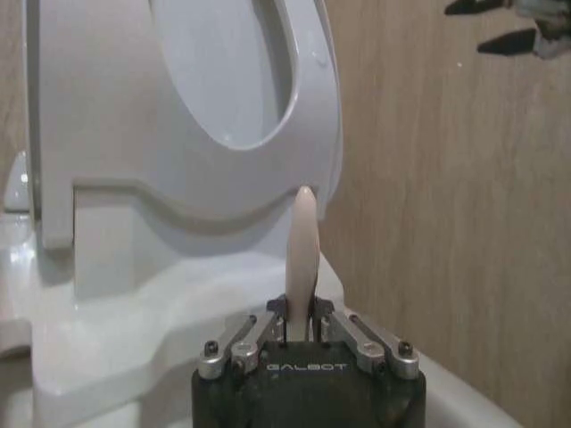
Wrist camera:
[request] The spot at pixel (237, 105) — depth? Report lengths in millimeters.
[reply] 425 millimeters.
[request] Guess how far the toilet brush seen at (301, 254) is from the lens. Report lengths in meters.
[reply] 0.188 meters.
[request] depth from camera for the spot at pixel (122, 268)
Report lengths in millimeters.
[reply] 285 millimeters.
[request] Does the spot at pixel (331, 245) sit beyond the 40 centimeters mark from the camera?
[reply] Yes.
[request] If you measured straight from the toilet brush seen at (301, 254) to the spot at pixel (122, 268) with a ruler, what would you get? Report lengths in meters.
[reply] 0.199 meters.
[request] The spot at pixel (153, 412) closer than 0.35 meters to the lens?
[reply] Yes.
